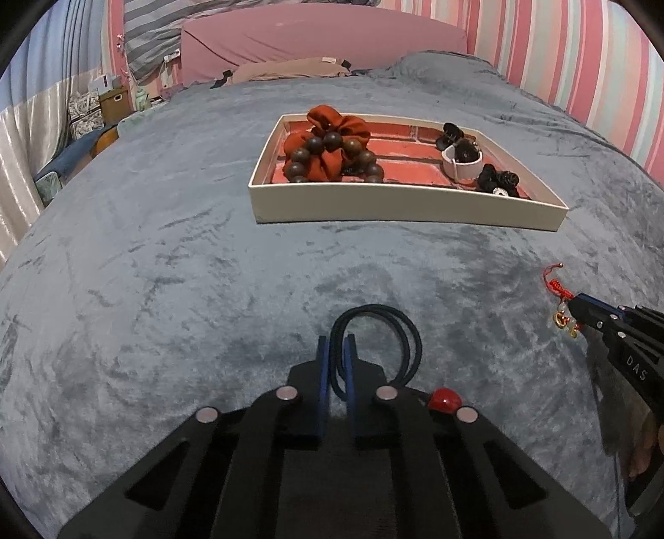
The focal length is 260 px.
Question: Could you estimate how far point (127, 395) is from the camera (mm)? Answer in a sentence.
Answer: Point (127, 395) sits about 98 millimeters away.

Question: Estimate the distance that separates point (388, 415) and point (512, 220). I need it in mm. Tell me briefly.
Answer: Estimated: 226 millimeters.

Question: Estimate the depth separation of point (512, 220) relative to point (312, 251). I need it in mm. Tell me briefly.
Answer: by 27 millimeters

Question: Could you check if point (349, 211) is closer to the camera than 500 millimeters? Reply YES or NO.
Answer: YES

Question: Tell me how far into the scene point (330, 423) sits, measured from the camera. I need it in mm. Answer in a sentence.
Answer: It's roughly 101 millimeters from the lens.

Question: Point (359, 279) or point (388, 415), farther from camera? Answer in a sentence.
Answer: Point (359, 279) is further.

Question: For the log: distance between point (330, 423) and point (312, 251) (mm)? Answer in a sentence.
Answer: I'd say 111 millimeters.

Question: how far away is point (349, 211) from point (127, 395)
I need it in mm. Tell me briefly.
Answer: Estimated: 197 millimeters.

